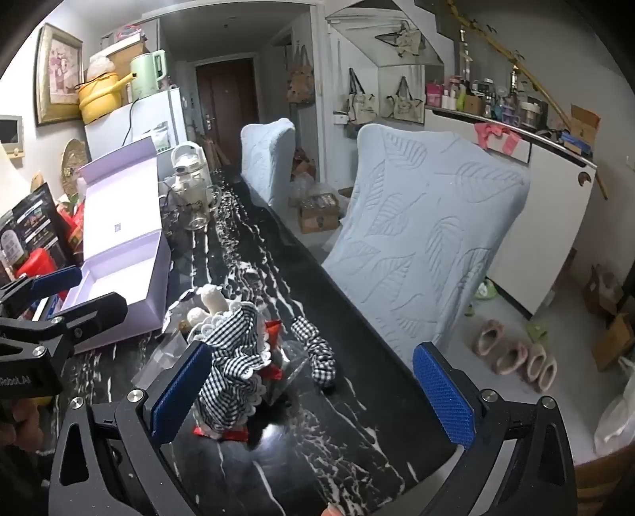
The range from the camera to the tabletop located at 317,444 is 7 inches.
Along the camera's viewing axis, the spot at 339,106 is 69 inches out.
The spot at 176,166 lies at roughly 21 inches from the camera.
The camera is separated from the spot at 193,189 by 22 inches.
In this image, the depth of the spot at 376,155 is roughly 21 inches.
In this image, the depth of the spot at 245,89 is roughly 117 inches.
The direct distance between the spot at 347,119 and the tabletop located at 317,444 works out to 86 inches.
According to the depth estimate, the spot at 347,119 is 71 inches from the camera.
